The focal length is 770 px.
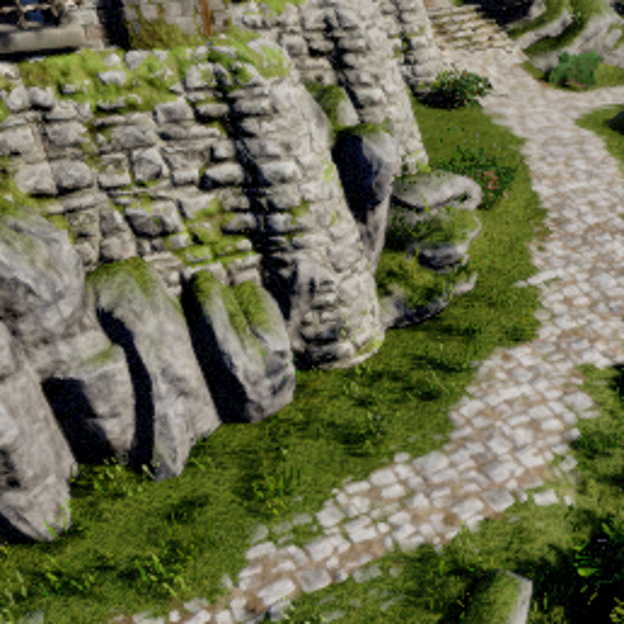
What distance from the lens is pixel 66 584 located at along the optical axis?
33.2 feet

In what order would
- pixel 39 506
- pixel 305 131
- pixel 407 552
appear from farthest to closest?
pixel 305 131
pixel 39 506
pixel 407 552

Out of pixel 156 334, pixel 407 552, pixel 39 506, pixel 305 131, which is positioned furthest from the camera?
pixel 305 131

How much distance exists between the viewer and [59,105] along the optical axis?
11.5m

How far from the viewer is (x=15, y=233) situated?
10980 mm

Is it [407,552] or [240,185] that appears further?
[240,185]

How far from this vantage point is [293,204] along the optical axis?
1244 centimetres

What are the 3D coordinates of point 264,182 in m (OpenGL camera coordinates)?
(-0.62, 1.93, -12.31)

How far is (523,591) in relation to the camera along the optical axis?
28.8ft

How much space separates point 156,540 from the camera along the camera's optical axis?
34.7 feet

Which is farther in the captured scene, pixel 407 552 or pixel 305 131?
pixel 305 131

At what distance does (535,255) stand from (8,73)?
32.5 feet

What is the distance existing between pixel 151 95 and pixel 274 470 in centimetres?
557

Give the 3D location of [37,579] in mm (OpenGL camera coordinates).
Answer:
(-3333, -3384, -10247)

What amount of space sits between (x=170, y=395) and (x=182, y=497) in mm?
1455

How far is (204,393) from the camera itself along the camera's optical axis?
12175 mm

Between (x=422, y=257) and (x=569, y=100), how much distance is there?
41.6ft

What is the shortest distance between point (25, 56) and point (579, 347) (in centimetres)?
954

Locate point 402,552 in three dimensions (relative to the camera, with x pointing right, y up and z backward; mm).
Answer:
(1200, -3144, -9808)

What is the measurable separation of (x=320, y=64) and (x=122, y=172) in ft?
17.5

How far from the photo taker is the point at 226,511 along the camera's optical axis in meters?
10.9

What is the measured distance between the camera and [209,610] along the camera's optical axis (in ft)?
31.1

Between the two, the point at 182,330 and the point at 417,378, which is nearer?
the point at 182,330
